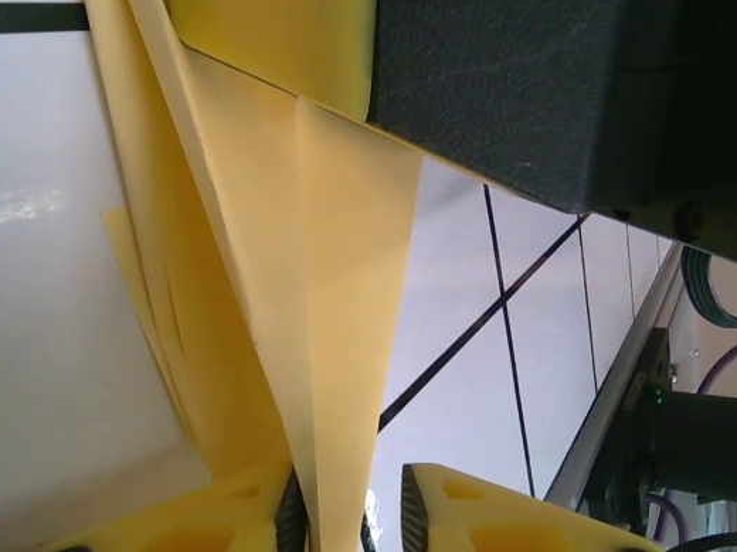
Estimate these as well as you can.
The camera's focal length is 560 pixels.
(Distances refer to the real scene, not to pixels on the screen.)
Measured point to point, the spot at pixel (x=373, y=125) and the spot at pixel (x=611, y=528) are 5.8 centimeters apart.
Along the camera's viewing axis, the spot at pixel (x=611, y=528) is 6.9 centimeters out.
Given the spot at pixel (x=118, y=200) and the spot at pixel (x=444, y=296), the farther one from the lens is the spot at pixel (x=444, y=296).
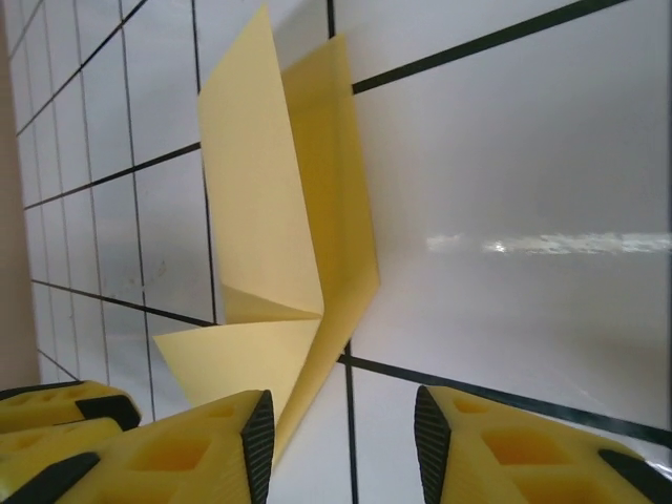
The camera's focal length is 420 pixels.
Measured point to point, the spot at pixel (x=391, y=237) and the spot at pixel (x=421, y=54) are 5.9 centimeters apart.
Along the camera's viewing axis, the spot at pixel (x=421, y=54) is 12.8 centimeters out.
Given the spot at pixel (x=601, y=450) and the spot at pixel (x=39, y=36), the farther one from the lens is the spot at pixel (x=39, y=36).
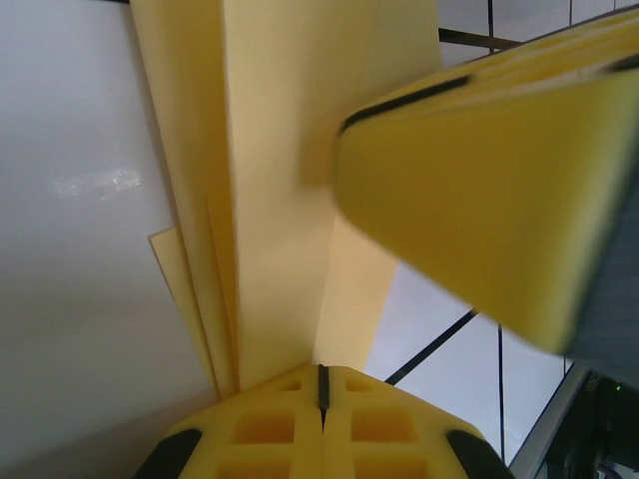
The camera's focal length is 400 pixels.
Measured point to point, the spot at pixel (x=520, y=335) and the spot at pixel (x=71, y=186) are 6.6 centimeters apart.
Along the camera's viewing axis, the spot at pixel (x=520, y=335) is 5.0 centimeters out.
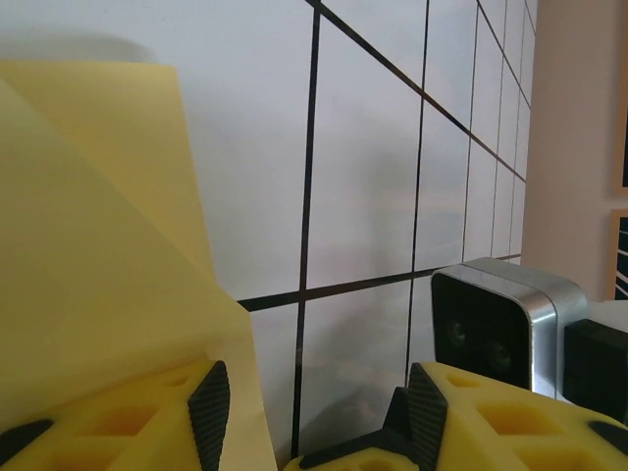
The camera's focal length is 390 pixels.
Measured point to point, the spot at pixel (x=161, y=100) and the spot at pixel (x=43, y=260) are 4.3 centimeters apart.
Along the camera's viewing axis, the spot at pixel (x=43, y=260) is 6.5 centimeters out.
